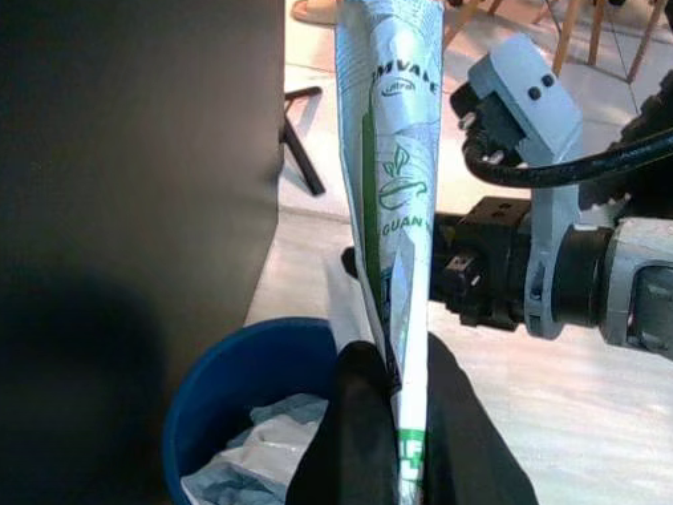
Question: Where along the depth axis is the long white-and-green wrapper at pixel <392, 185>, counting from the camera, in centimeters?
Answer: 10.2 cm or so.

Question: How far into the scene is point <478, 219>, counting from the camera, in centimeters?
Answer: It's about 27.4 cm away.

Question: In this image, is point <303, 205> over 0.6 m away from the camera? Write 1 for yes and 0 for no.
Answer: 1

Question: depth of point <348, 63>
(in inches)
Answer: The camera is 5.1 in from point <348, 63>.

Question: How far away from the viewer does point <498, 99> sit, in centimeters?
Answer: Its depth is about 21.8 cm.

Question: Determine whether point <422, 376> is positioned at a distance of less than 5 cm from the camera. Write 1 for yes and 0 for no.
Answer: 0

